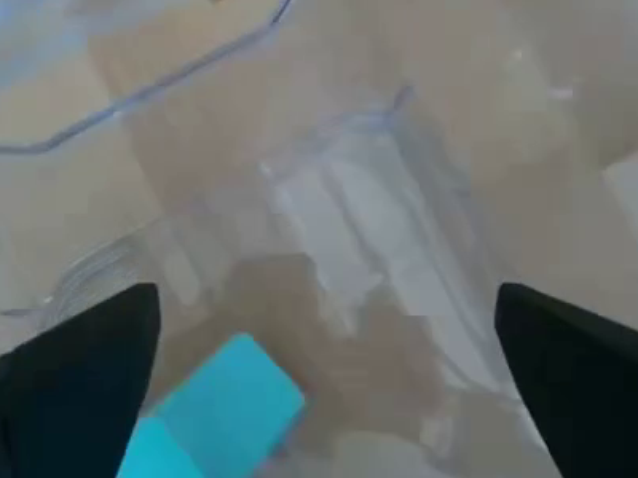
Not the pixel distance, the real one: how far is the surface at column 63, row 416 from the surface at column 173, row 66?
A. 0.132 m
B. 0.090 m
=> A.
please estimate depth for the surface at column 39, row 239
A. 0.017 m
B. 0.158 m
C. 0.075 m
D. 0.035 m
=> B.
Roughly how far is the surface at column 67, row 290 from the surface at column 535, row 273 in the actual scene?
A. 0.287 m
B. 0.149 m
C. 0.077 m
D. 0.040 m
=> B.
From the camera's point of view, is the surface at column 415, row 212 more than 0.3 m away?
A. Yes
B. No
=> B.
